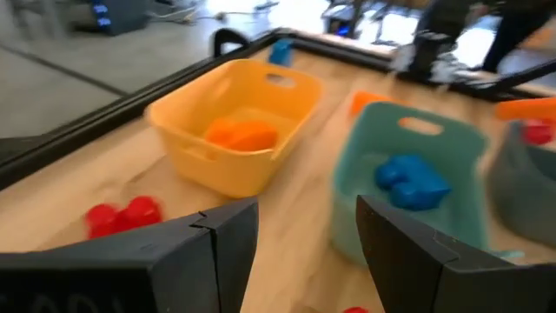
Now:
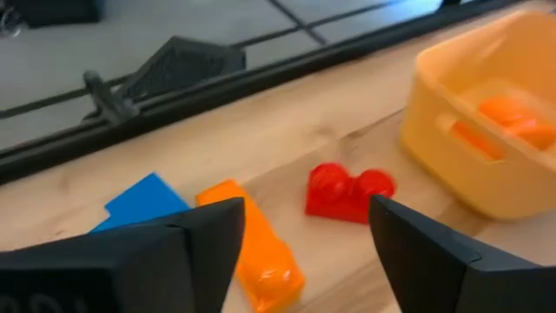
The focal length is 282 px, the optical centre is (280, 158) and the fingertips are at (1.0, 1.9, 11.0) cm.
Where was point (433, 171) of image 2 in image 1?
[197, 183]
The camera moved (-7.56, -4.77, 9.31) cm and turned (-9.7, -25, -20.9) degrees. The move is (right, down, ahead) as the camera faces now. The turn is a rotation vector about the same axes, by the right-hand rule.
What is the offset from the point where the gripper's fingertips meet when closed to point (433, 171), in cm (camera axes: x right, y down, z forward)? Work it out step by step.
Same point in image 1: (197, 183)
Lens distortion: small
Corrected for the turn = (197, 183) rotated by (9.7, 25, 20.9) degrees = (326, 127)
Disparity in x = 326 - 433 = -107 px
Pixels from centre = 326 - 280 = 46 px
Depth = (focal length * move right - pixels from centre * move ahead) / disparity = (282 * (-7.56) - 46 * 9.31) / (-107) = (-2131.92 - 428.26) / (-107) = -2560.18 / (-107) = 23.9 cm
Right of the camera = (x - centre x) * depth / focal length = (433 - 280) * 23.9 / 282 = 13.0 cm
Down from the camera = (y - centre y) * depth / focal length = (171 - 158) * 23.9 / 282 = 1.1 cm
From the fingertips = (right, down, depth) - fingertips = (13.0, 1.1, 23.9) - (1.0, 1.9, 11.0) = (12.0, -0.8, 12.9) cm
Would closing now pinch that exact spot? no
